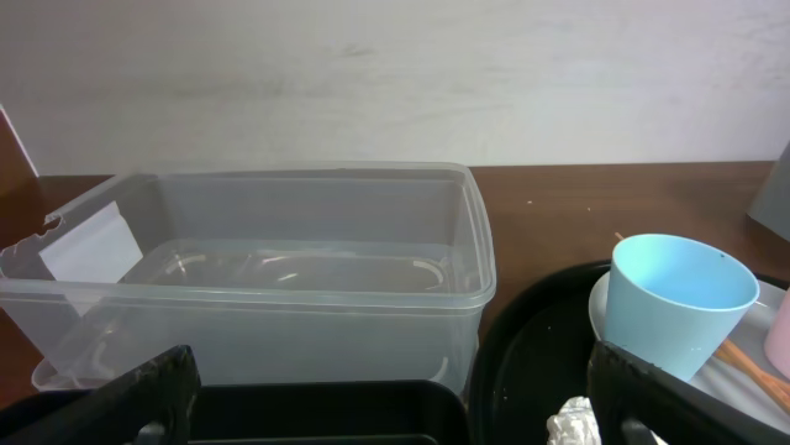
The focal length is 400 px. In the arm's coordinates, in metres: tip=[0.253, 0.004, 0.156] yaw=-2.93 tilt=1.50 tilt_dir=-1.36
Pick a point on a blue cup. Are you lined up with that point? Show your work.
Blue cup: at (684, 289)
Spot straight below the gripper: below the picture
Error right in the picture ≈ 0.201 m
Error up in the picture ≈ 0.149 m
Picture right, in the arm's axes = (cos(yaw), sin(yaw)) = (cos(-2.93), sin(-2.93)) = (-0.978, -0.210)
Picture up, in the arm's axes = (-sin(yaw), cos(yaw)) = (0.210, -0.978)
Move = error right · picture right + error up · picture up = 0.201 · (-0.978, -0.210) + 0.149 · (0.210, -0.978) = (-0.165, -0.188) m
Target = tip + move = (0.253, 0.004) + (-0.165, -0.188) = (0.088, -0.184) m
Length of the move = √((-0.165)² + (-0.188)²) = 0.250 m
Lined up (within 0.02 m)? 0.250 ≥ 0.02, so no
